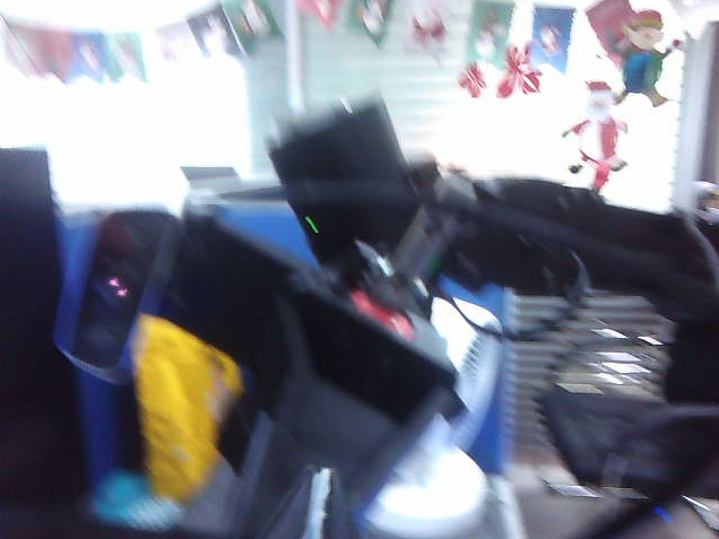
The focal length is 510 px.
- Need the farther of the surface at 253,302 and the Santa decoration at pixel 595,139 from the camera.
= Santa decoration at pixel 595,139
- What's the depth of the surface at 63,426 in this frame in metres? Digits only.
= 0.49
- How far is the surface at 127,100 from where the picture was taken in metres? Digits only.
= 2.05
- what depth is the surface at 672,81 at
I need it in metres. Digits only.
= 1.75
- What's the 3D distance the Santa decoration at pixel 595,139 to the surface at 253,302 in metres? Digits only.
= 1.91
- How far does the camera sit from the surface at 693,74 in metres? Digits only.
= 1.74
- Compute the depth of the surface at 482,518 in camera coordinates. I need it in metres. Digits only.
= 0.69
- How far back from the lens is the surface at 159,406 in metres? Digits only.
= 0.71
